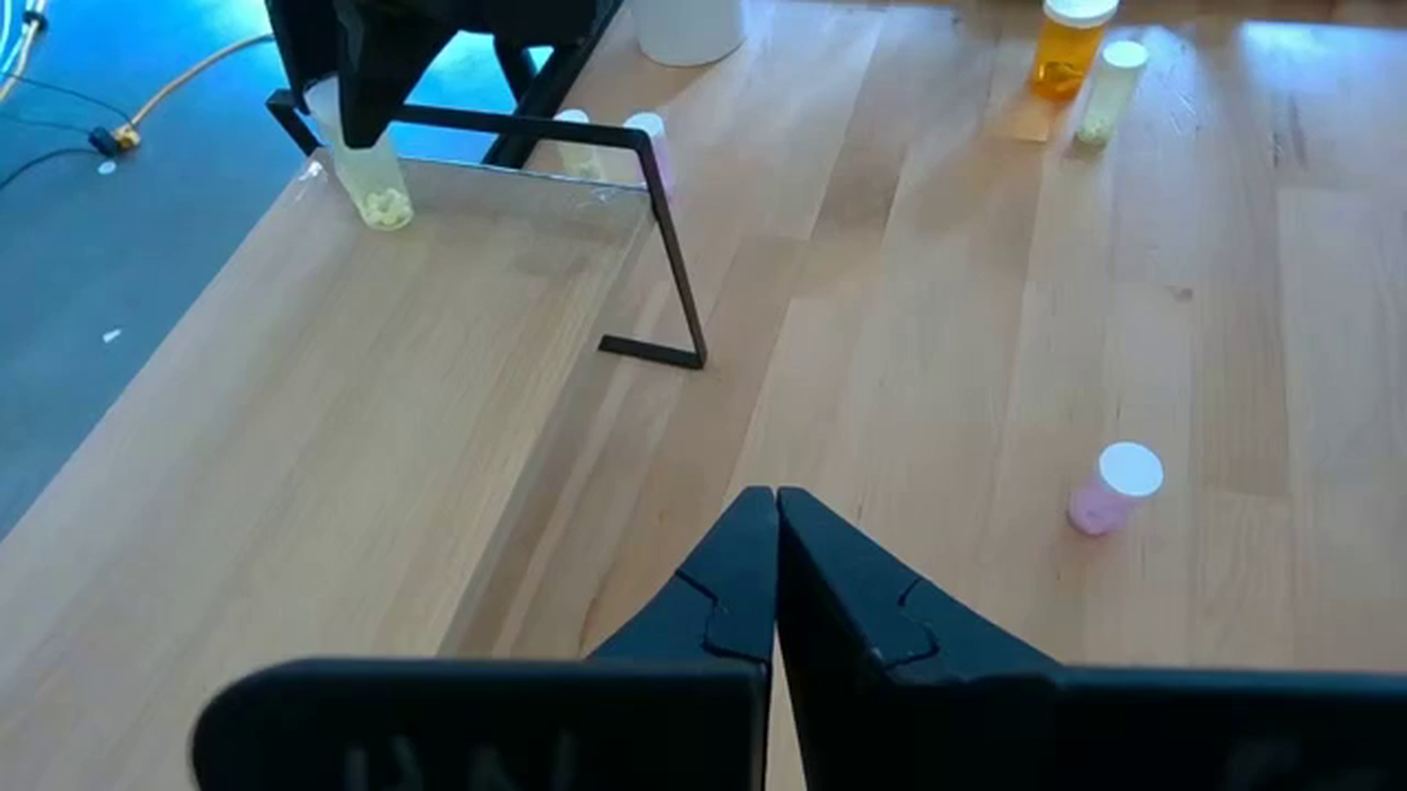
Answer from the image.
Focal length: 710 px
If the robot collected items in top-down order as shown in the photo, which of the pink bottle near 1126,480 or the yellowish medicine bottle near 1067,73 would be collected earlier?
Answer: the yellowish medicine bottle
To stretch a string straight from the camera to one object, which needs the shorter string, the yellowish medicine bottle near 1067,73 or the pink bottle near 1126,480?
Answer: the pink bottle
If you swept your eyes up from the bottom edge of the picture, which of the yellowish medicine bottle near 1067,73 or the pink bottle near 1126,480 would you come to first?
Answer: the pink bottle
If the arm reached for the image centre instead of the yellowish medicine bottle near 1067,73, which way would it need to shift to reach the yellowish medicine bottle near 1067,73, left or right?
Answer: right
Which way, left or right, is the correct direction to pan the camera to centre the pink bottle near 1126,480?
Answer: right
